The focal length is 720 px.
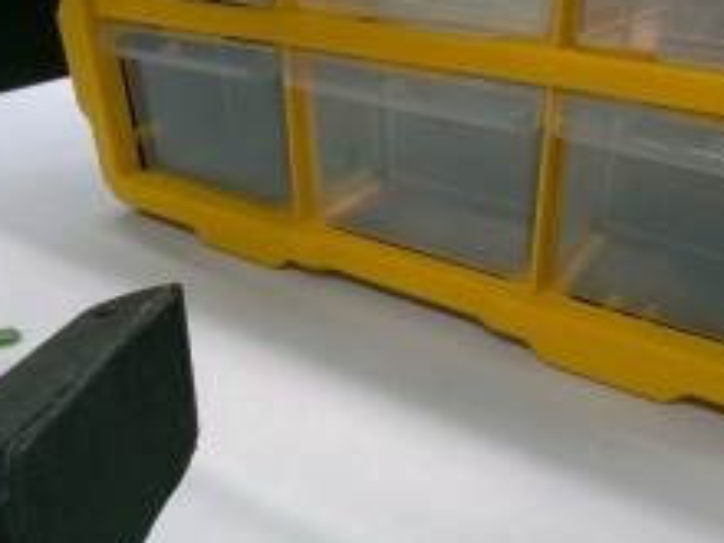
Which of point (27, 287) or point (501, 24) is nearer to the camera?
point (501, 24)

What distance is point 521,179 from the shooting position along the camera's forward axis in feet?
0.876

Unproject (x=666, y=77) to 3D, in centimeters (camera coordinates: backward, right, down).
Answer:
(-21.1, 9.4, -6.0)

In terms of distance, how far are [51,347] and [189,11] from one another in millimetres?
276

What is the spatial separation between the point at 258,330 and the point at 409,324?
6.4 centimetres

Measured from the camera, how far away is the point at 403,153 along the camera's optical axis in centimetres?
29.8

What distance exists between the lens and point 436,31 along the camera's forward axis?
0.258 m

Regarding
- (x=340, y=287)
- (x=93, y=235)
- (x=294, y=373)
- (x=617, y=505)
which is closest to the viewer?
(x=617, y=505)

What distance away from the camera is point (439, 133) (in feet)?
0.927

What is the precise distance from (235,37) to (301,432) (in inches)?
6.81

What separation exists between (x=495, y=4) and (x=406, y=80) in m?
0.043

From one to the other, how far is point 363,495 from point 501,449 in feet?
0.161

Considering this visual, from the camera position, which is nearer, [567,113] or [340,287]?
[567,113]

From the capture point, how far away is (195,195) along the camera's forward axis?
0.376m

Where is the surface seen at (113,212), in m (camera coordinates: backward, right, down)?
(-0.423, -0.139, -0.034)

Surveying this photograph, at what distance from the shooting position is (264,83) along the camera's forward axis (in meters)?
0.326

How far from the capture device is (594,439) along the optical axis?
0.238 metres

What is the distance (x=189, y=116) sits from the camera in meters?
0.372

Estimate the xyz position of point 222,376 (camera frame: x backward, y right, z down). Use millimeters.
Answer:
(-283, -52, 40)

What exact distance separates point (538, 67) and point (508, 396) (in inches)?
4.66

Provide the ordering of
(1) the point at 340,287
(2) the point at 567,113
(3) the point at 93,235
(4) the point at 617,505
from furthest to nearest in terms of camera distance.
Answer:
(3) the point at 93,235 > (1) the point at 340,287 > (2) the point at 567,113 > (4) the point at 617,505

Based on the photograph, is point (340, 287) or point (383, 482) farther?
point (340, 287)

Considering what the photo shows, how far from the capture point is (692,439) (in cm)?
23.4
